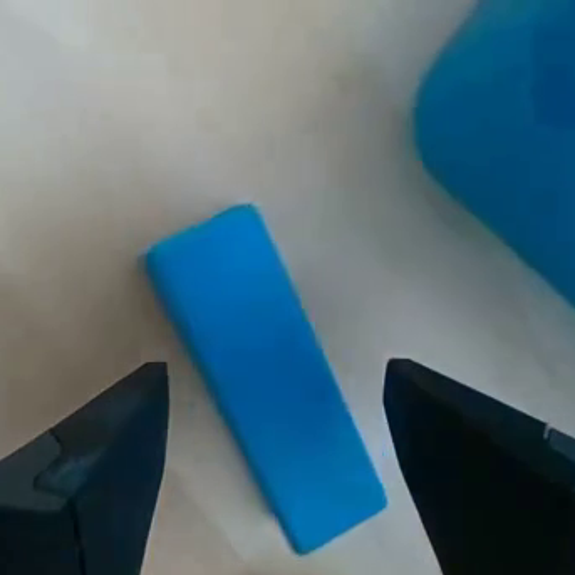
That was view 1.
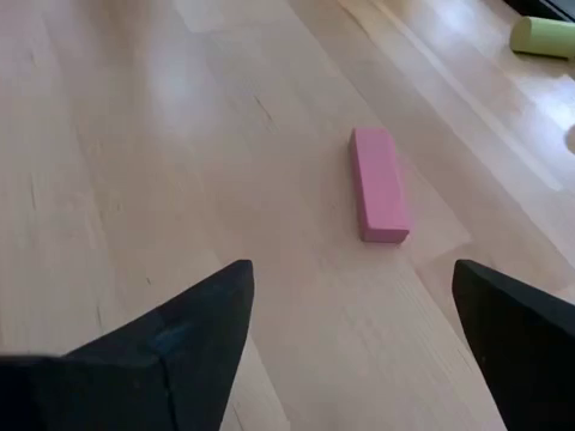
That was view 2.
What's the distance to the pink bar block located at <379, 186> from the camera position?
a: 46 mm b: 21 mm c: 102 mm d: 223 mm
d
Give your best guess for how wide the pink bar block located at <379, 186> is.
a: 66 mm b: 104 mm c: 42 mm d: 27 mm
d
